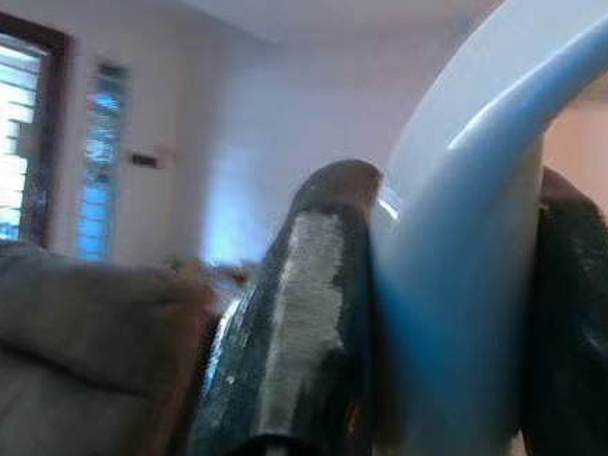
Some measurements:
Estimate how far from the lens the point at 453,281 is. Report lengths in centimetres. 6.1 centimetres
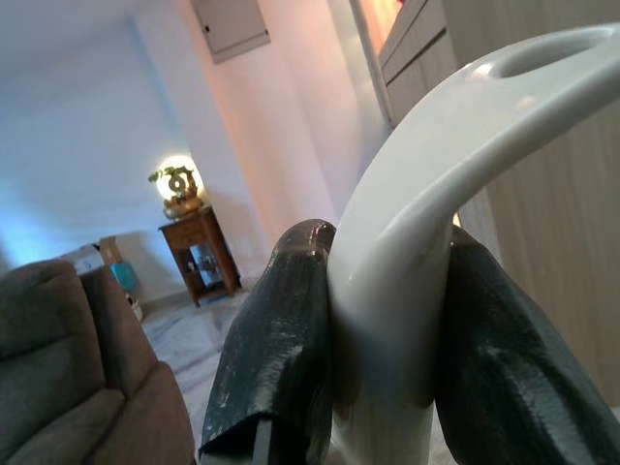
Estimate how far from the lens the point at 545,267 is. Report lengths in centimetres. 101.7 centimetres
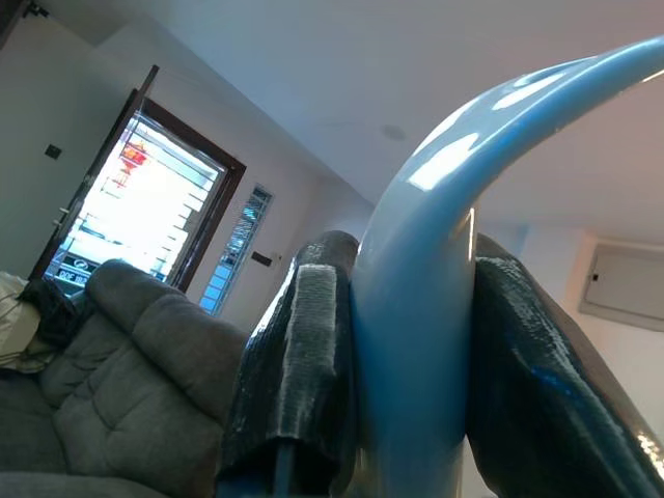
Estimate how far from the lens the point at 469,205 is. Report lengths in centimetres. 5.9 centimetres
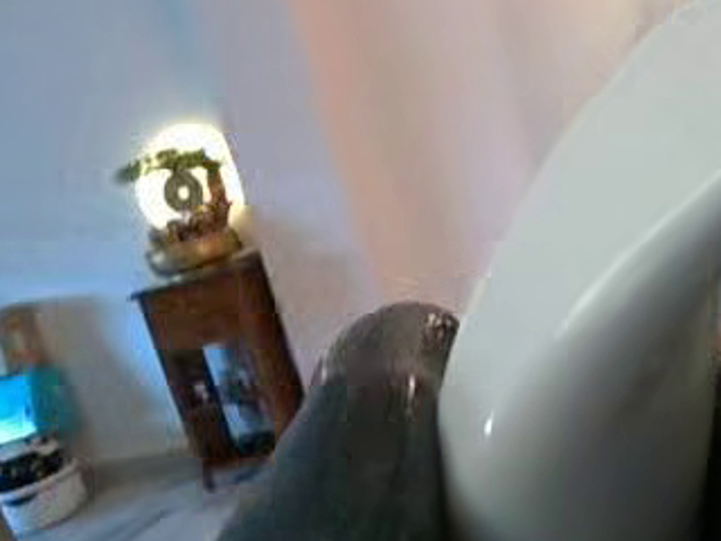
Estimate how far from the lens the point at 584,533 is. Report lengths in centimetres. 5.9 centimetres
